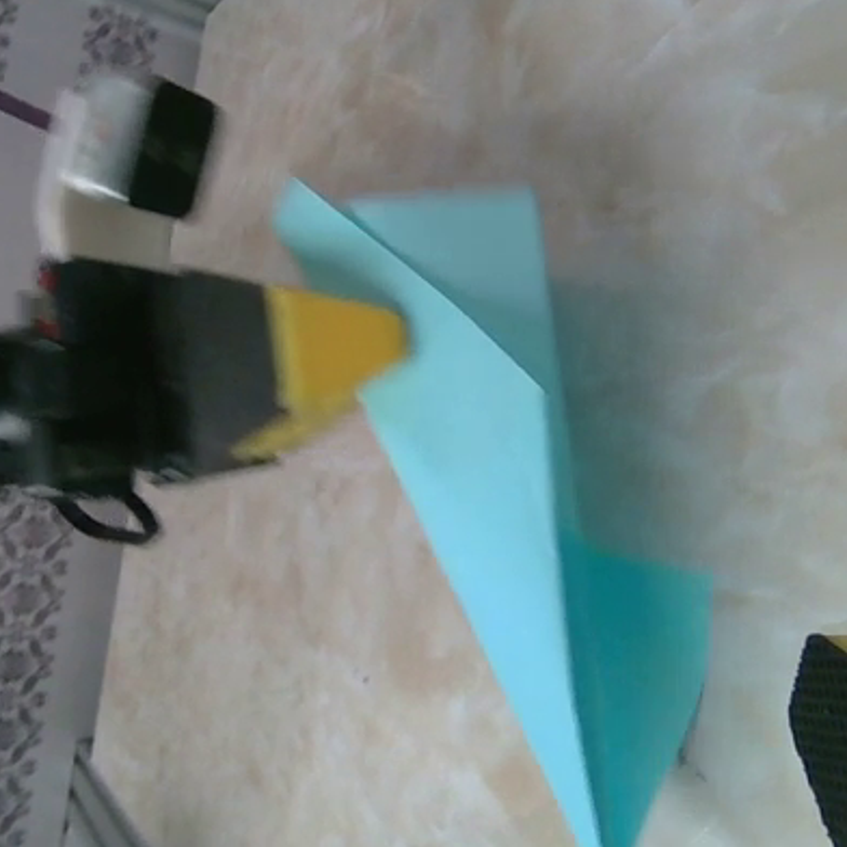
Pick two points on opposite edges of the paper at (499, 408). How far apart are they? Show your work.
True size: about 18.1 cm
Edges: (398, 200), (671, 762)
Size in the image = sqrt((671 - 398)^2 + (762 - 200)^2) = 625 px
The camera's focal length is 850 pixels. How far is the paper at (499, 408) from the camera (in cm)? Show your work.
Depth = focal length * true size / size in the image = 850 * 18.1 / 625 = 24.6 cm
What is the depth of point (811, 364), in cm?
23.1
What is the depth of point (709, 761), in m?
0.235
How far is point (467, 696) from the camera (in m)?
0.327
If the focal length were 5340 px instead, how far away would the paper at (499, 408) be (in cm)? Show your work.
Depth = focal length * true size / size in the image = 5340 * 18.1 / 625 = 154.6 cm
